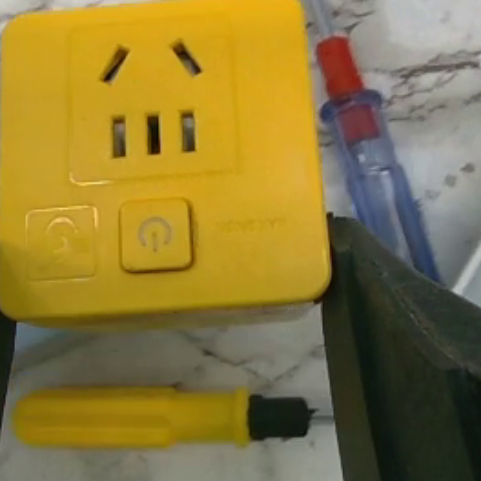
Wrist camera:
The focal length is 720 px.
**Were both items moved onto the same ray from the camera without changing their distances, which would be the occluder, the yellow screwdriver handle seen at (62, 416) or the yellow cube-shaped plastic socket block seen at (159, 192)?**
the yellow cube-shaped plastic socket block

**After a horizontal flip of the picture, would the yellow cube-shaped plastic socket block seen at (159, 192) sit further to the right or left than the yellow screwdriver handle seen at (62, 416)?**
left

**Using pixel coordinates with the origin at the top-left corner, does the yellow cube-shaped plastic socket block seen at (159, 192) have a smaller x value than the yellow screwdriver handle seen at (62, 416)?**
no

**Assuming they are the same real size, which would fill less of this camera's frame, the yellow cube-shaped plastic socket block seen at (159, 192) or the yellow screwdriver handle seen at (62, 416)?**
the yellow screwdriver handle

